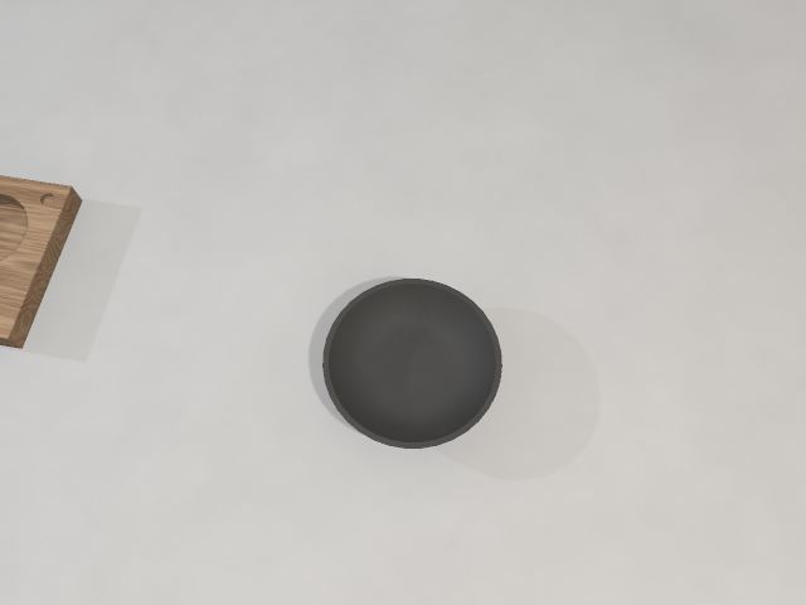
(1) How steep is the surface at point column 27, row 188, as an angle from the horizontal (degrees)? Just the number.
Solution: 0
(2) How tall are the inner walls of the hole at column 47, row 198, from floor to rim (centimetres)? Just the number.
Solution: 0.3
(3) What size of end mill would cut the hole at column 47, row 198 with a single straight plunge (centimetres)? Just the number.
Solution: 0.7
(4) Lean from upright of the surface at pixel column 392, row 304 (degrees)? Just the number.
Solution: 45
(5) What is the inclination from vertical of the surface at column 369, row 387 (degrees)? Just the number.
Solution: 83
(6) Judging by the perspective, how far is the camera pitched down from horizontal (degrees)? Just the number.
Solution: 66
